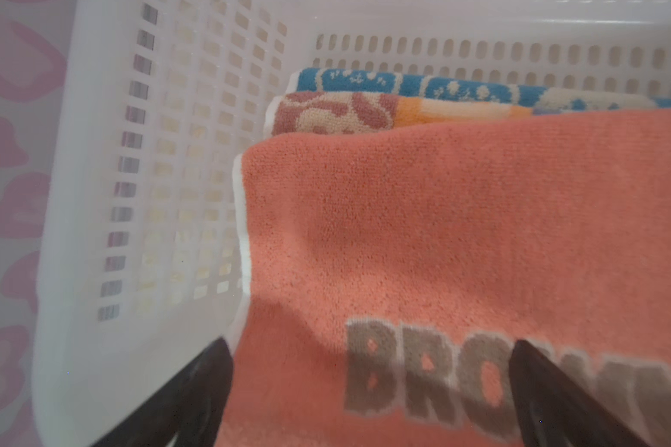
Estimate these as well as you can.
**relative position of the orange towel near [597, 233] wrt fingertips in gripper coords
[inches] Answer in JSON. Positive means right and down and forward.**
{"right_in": 3.4, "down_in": -1.0, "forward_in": 1.0}

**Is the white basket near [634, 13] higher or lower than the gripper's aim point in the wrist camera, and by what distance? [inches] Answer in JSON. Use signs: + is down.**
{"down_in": -3.8}

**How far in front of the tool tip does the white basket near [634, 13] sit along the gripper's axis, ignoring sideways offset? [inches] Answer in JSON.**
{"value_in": 3.4}

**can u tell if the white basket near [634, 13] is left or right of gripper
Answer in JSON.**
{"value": "right"}

